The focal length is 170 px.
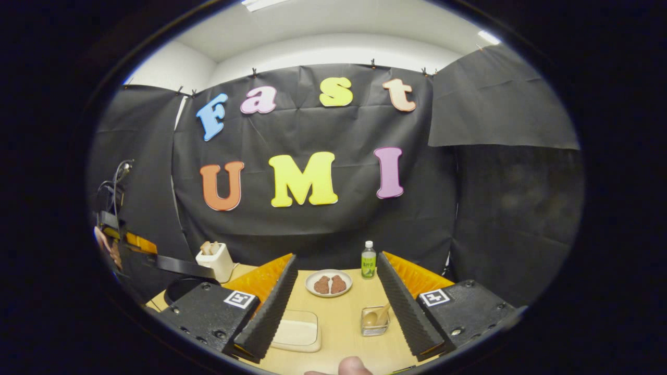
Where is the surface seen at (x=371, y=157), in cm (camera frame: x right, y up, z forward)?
(20.5, 20.5, 87.9)

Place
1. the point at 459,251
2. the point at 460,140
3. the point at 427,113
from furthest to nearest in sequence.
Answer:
the point at 427,113 → the point at 459,251 → the point at 460,140

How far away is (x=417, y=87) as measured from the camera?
874 mm

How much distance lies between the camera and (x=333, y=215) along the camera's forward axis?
87.6 cm

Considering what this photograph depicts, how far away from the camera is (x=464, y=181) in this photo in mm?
764

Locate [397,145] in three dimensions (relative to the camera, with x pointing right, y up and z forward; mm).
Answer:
(358, 290, 869)

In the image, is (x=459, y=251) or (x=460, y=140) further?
(x=459, y=251)

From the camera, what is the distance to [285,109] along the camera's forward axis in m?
0.840

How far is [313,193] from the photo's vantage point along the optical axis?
2.881 feet

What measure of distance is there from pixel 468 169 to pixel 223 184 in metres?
1.407

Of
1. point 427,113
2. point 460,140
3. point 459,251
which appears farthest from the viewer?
point 427,113

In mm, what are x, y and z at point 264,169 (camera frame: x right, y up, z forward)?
(-376, 128, 848)

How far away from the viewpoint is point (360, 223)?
0.881 metres

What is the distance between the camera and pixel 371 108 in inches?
34.31

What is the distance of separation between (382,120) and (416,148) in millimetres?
274

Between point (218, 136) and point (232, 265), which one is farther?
point (218, 136)

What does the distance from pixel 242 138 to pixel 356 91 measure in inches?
29.75

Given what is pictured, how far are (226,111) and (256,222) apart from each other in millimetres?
784

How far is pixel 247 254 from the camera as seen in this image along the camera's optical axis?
0.835 metres

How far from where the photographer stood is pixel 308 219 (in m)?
0.871

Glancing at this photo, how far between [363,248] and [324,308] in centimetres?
48.0

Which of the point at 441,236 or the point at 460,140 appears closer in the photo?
the point at 460,140

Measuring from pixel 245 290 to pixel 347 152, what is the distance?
2.860ft
